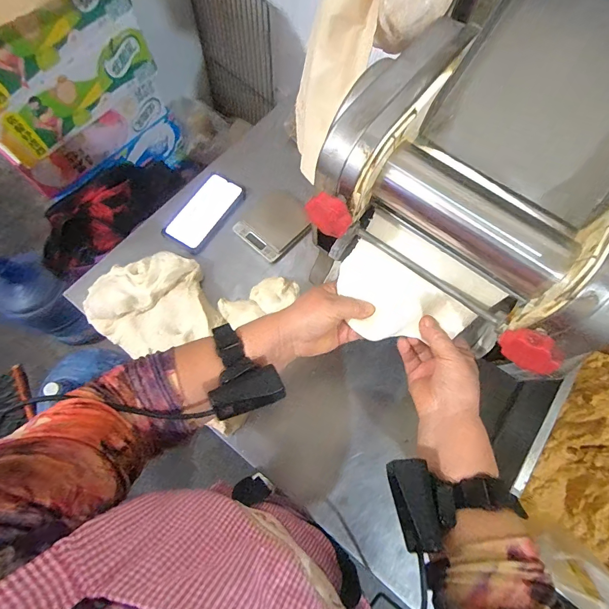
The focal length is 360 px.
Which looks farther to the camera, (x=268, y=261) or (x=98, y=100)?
(x=98, y=100)

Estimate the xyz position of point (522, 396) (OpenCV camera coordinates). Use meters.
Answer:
(0.347, 0.146, 0.577)

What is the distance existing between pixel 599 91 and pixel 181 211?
61.1cm

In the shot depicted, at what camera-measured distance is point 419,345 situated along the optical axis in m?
0.435

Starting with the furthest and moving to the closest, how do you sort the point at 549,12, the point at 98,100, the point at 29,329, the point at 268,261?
the point at 29,329 > the point at 98,100 > the point at 268,261 > the point at 549,12

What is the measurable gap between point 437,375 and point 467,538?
0.144 metres

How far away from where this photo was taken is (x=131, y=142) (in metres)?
0.898

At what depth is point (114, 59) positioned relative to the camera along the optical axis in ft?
2.403

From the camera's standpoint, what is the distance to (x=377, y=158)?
31.0 centimetres

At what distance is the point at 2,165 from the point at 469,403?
213.9cm

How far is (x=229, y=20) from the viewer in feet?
3.367

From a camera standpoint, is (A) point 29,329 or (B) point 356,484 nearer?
(B) point 356,484

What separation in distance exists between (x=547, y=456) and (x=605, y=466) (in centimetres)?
5.9

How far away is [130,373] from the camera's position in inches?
13.98

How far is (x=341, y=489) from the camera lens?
533 mm

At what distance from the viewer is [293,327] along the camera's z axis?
0.389m

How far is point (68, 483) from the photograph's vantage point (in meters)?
0.246

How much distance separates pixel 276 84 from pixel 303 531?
1.133 m

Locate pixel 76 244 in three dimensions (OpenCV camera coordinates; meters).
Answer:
(-0.531, -0.139, 0.843)

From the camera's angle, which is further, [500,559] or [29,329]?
[29,329]

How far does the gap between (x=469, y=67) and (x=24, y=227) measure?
1701mm

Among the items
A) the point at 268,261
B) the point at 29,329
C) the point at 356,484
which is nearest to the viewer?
the point at 356,484

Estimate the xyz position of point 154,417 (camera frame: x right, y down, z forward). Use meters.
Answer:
(-0.143, 0.108, 0.344)
